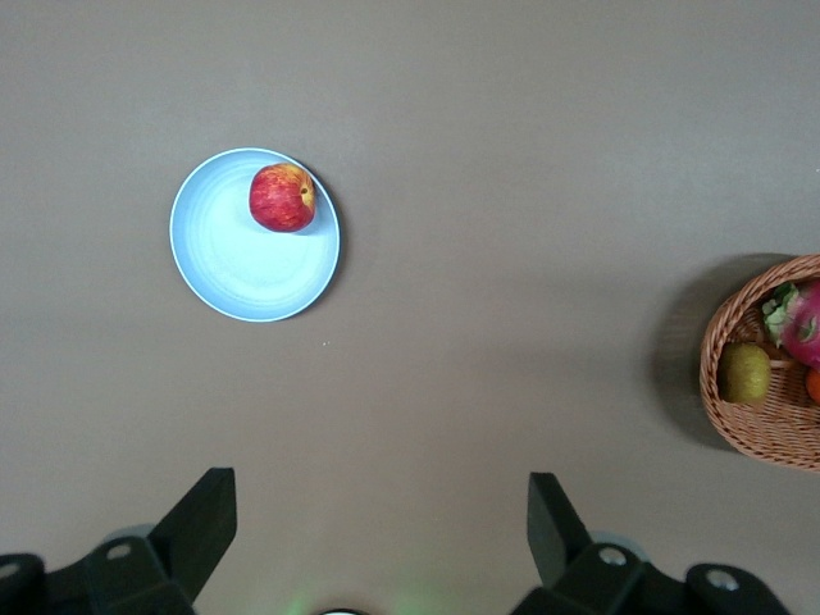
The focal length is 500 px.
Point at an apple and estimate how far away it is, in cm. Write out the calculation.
Location: (282, 196)
Opposite edges: (282, 163), (282, 231)
Apparent size = 231 - 163 = 68 px
Real size ~ 7.0 cm
Distance from the camera = focal length * real size / apparent size = 500 * 7.0 / 68 = 51.5 cm
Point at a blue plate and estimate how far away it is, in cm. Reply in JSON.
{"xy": [244, 262], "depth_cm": 59.7}
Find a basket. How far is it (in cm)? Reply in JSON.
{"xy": [756, 436], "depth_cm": 58.3}
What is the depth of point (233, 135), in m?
0.574
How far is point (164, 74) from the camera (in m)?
0.564
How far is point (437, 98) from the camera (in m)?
0.559
